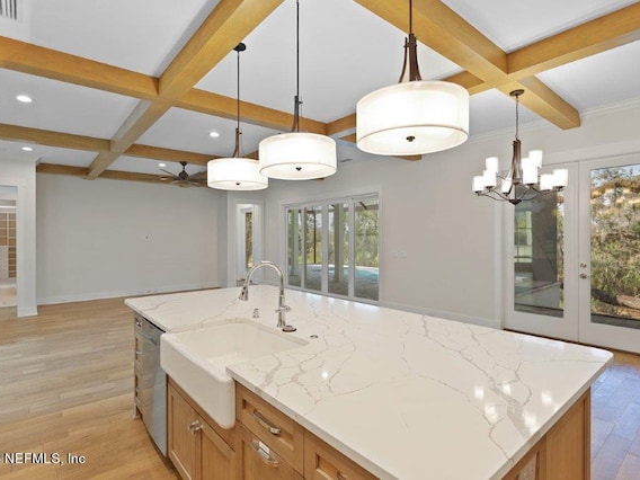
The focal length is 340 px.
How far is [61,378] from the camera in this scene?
10.6 feet

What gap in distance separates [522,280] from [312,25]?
13.2 feet

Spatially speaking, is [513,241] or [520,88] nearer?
[520,88]

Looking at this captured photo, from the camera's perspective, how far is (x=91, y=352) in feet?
12.9

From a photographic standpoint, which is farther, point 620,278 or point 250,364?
point 620,278

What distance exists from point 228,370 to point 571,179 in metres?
4.56

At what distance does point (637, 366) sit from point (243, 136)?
527 centimetres

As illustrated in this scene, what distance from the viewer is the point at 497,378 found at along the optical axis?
1168 mm

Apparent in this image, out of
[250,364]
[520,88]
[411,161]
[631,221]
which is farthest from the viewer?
[411,161]

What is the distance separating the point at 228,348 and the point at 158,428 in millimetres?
627

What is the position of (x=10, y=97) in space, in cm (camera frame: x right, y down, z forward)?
(-314, -145, 343)

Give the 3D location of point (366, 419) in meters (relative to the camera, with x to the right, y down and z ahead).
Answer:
(0.12, 0.47, 0.90)

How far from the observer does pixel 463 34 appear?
7.42 feet

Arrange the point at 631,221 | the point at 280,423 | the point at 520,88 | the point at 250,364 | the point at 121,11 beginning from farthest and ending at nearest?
the point at 631,221 → the point at 520,88 → the point at 121,11 → the point at 250,364 → the point at 280,423

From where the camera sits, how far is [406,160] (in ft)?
18.5

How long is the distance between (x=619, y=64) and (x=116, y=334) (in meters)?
6.22

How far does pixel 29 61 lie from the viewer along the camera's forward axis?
8.08 feet

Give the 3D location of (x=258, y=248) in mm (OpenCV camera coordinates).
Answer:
(-1611, 220, 8921)

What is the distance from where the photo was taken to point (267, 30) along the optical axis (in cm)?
236

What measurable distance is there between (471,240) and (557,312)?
1.34 m

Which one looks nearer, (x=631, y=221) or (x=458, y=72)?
(x=458, y=72)

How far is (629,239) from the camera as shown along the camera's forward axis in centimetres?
378

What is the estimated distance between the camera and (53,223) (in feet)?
22.4
